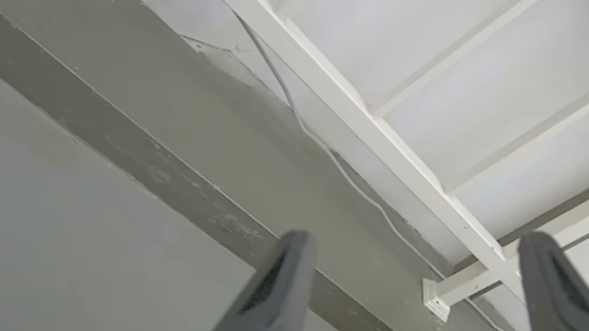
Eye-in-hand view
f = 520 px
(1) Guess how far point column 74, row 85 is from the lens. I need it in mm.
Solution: 685
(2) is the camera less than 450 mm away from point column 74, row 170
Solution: No
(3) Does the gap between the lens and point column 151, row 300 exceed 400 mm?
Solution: Yes
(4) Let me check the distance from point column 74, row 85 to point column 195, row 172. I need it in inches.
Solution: 6.8
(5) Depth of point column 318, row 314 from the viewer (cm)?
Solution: 82.7
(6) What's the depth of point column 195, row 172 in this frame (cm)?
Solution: 72.9
